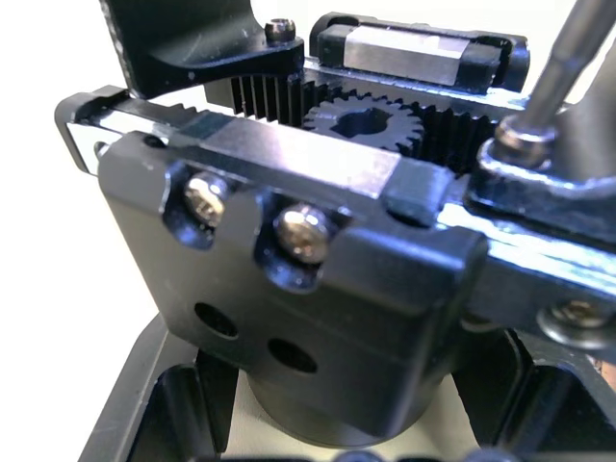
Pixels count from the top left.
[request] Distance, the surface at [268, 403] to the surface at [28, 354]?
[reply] 2.3 inches
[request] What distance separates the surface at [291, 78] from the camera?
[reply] 2.7 inches
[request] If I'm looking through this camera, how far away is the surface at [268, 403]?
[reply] 3.4 inches
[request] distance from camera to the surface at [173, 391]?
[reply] 2.5 inches
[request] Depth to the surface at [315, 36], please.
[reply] 2.9 inches
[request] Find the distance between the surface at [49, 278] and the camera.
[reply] 4.2 inches
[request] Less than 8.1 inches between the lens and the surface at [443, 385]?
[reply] yes
